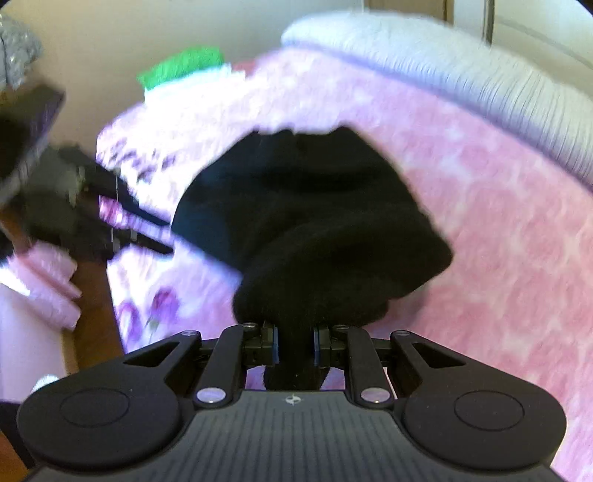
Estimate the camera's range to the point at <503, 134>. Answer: ~53.2 cm
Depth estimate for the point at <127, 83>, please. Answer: ~123.9 cm
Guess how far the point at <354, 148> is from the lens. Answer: ~46.9 cm
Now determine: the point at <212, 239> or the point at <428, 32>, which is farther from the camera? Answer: the point at <428, 32>
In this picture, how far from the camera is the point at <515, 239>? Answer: ~36.4 cm
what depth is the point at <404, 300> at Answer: ~33.4 cm
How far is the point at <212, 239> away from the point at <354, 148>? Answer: ~29.5 cm
